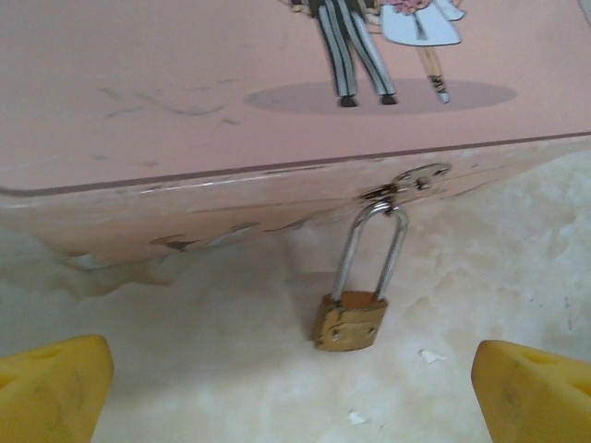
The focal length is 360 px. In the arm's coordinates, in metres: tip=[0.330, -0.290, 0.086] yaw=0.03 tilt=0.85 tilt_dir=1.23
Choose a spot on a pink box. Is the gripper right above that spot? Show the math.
Pink box: pixel (230, 84)
Where the gripper would land: (228, 351)
Offset right in the picture ≈ -0.024 m
Offset up in the picture ≈ 0.067 m
Picture right, in the arm's axes = (cos(yaw), sin(yaw)) = (cos(0.03), sin(0.03)) = (1.000, 0.030)
Picture up, in the arm's axes = (-sin(yaw), cos(yaw)) = (-0.030, 1.000)
Move = offset right * picture right + offset up * picture up = -0.024 * (1.000, 0.030) + 0.067 * (-0.030, 1.000) = (-0.026, 0.066) m
Goal = tip + move = (0.330, -0.290) + (-0.026, 0.066) = (0.304, -0.224) m
Distance to move = sqrt((-0.026)^2 + 0.066^2) = 0.071 m
Lined up (within 0.02 m)? 0.071 >= 0.02, so no
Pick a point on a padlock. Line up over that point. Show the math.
Padlock: pixel (351, 321)
Where the gripper would land: (228, 351)
Offset right in the picture ≈ 0.047 m
Offset up in the picture ≈ 0.013 m
Picture right, in the arm's axes = (cos(yaw), sin(yaw)) = (cos(0.03), sin(0.03)) = (1.000, 0.030)
Picture up, in the arm's axes = (-sin(yaw), cos(yaw)) = (-0.030, 1.000)
Move = offset right * picture right + offset up * picture up = 0.047 * (1.000, 0.030) + 0.013 * (-0.030, 1.000) = (0.047, 0.014) m
Goal = tip + move = (0.330, -0.290) + (0.047, 0.014) = (0.377, -0.276) m
Distance to move = sqrt(0.047^2 + 0.014^2) = 0.049 m
Lined up before moving (within 0.02 m)? 0.049 >= 0.02, so no
